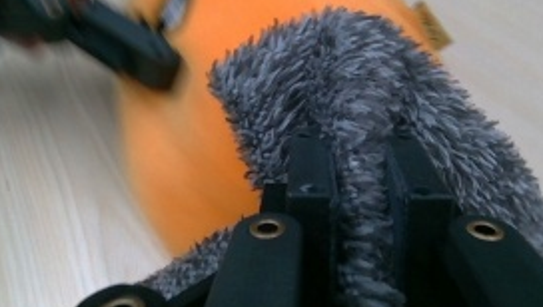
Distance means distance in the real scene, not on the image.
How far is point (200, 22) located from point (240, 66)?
28 millimetres

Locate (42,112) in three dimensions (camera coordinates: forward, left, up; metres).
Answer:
(0.276, 0.139, 0.026)

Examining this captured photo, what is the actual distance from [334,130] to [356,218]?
2.2 centimetres

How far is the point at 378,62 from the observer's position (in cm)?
11.0

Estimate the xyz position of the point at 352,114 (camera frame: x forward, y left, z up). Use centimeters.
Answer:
(9.7, -1.8, 0.9)

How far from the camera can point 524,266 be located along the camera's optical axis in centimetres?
5.8

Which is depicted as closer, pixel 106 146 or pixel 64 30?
pixel 64 30

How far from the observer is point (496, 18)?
0.956ft

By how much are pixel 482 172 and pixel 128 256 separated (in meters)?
0.162

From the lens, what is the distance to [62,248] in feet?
0.697

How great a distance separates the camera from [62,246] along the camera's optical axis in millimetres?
214

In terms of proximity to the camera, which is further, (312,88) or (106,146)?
(106,146)

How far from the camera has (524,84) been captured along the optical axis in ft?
0.813

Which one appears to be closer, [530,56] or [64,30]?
[64,30]

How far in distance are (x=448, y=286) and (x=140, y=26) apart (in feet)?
0.370

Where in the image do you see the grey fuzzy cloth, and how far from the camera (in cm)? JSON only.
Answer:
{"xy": [364, 88], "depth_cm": 10.3}

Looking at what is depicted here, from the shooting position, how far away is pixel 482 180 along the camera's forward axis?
9.5cm

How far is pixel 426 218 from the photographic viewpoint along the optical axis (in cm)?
7.1
